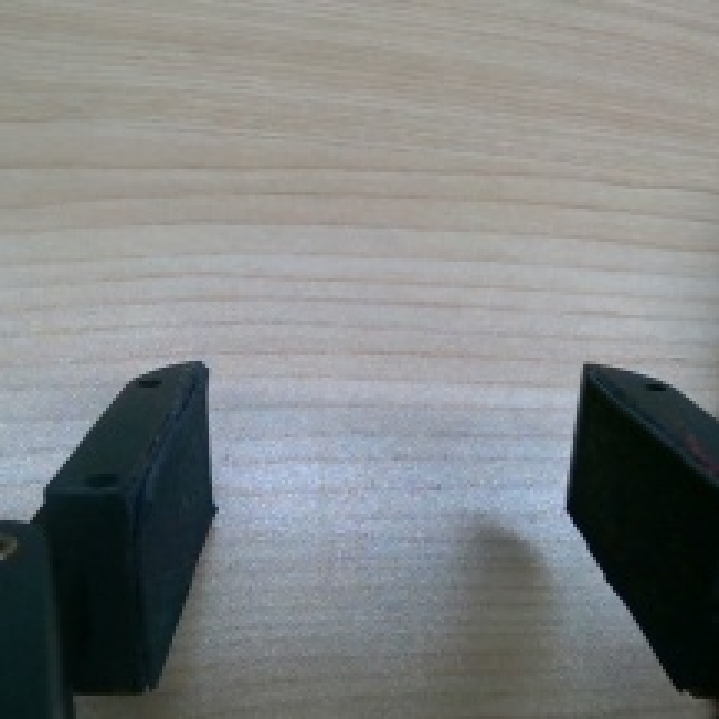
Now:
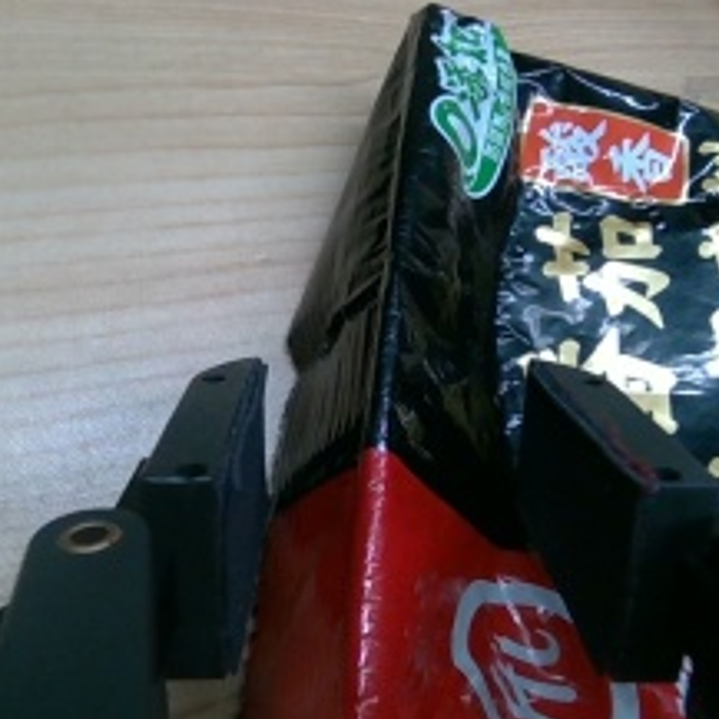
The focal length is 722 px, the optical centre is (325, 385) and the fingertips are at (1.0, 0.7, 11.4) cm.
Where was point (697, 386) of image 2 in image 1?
out of view
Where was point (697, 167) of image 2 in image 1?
out of view
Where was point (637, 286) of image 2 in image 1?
out of view
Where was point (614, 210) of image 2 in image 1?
out of view
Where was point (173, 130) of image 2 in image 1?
[582, 221]
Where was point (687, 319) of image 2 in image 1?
out of view
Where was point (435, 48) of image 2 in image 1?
out of view
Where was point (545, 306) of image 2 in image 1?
out of view
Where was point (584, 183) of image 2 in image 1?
out of view
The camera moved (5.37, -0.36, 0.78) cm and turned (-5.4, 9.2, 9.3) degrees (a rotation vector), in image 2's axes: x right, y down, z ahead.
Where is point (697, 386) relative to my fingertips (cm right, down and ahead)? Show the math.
In image 1: out of view, so can't triangulate
Depth: about 12.0 cm
Right of the camera = (x - centre x) * depth / focal length = (697 - 325) * 12.0 / 722 = 6.2 cm
Down from the camera = (y - centre y) * depth / focal length = (386 - 385) * 12.0 / 722 = 0.0 cm
From the fingertips = (right, down, depth) - fingertips = (6.2, 0.0, 12.0) - (1.0, 0.7, 11.4) = (5.2, -0.7, 0.6) cm
Would the fingertips close on that exact spot? no
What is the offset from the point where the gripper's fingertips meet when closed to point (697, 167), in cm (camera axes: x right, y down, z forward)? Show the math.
In image 1: out of view, so can't triangulate
Depth: about 14.0 cm
Right of the camera = (x - centre x) * depth / focal length = (697 - 325) * 14.0 / 722 = 7.2 cm
Down from the camera = (y - centre y) * depth / focal length = (167 - 385) * 14.0 / 722 = -4.2 cm
From the fingertips = (right, down, depth) - fingertips = (7.2, -4.2, 14.0) - (1.0, 0.7, 11.4) = (6.2, -4.9, 2.6) cm
Would the fingertips close on that exact spot? no
